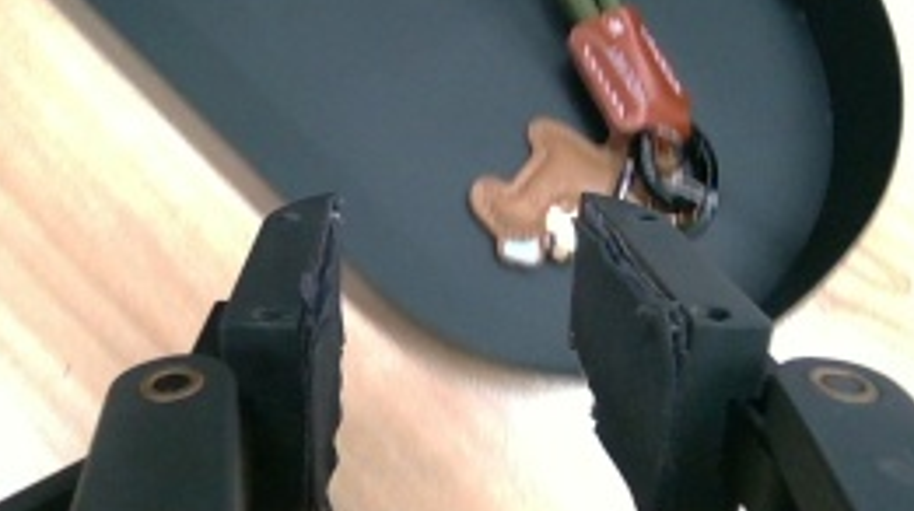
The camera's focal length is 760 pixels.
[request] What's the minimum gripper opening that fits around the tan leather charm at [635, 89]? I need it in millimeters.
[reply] Just about 22 mm.
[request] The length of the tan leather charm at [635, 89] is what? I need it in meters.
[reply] It's 0.037 m long.
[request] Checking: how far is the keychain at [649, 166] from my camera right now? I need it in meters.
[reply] Close to 0.198 m.
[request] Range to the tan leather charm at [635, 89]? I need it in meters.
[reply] Somewhere near 0.200 m.
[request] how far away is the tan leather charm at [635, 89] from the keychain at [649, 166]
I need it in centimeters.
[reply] I get 2.1 cm.
